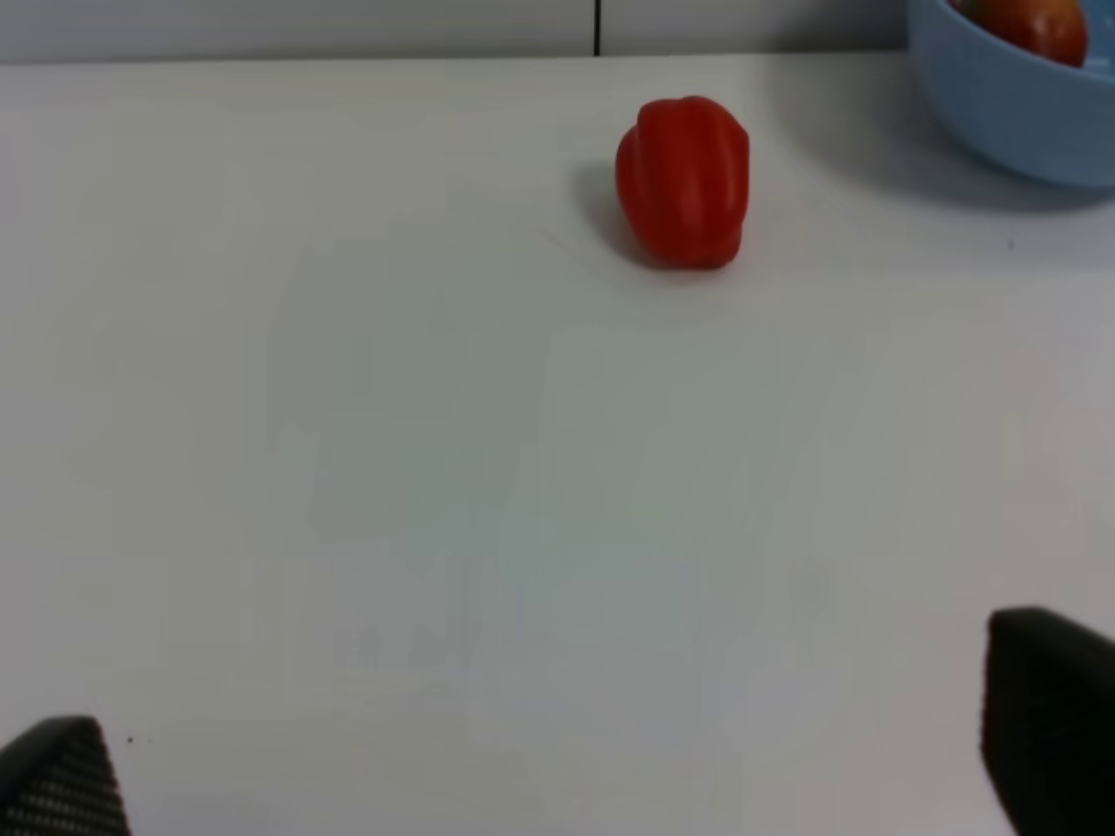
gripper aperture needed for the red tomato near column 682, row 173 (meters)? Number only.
0.066
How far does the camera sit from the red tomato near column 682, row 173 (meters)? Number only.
0.520
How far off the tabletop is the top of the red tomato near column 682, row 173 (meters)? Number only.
0.064
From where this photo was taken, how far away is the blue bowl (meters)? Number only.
0.517
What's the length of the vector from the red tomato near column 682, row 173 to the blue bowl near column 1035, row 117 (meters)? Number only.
0.172
